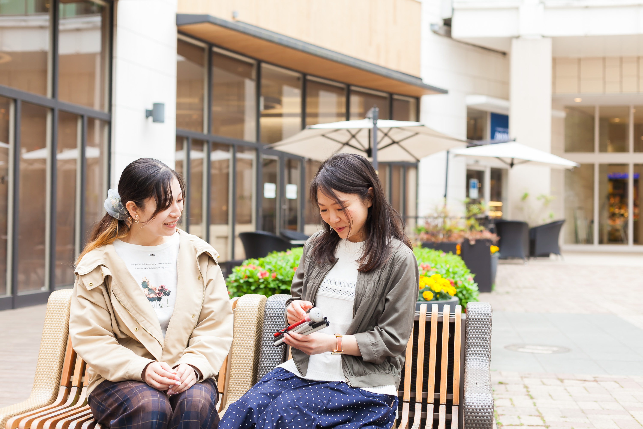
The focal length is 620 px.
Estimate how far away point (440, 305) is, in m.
4.41
